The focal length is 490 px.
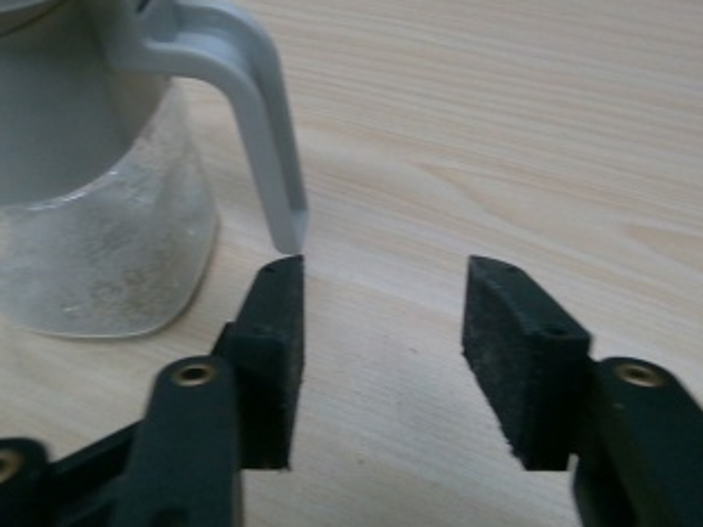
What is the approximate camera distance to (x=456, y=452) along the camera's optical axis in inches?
5.62

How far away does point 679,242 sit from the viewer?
0.630 ft

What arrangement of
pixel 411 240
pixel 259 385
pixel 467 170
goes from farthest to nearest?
pixel 467 170, pixel 411 240, pixel 259 385

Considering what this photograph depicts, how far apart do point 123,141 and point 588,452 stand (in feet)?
0.378

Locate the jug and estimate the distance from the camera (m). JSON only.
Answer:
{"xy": [39, 177], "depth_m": 0.105}

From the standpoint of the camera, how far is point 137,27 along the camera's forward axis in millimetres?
100

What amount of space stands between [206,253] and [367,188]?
2.84 inches

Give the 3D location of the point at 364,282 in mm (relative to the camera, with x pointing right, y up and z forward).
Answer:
(5, -7, 178)

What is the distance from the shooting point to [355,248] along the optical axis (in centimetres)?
18.7

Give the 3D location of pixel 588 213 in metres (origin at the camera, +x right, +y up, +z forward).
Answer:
(0.097, 0.021, 0.200)

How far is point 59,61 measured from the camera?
9.2cm

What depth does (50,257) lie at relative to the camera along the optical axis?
0.125 metres

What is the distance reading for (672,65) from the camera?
0.871 ft

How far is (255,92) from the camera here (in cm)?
11.6

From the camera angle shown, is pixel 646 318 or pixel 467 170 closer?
pixel 646 318

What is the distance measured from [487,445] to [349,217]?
0.322 ft

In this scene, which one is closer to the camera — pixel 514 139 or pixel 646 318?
pixel 646 318

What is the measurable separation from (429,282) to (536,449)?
0.344 feet
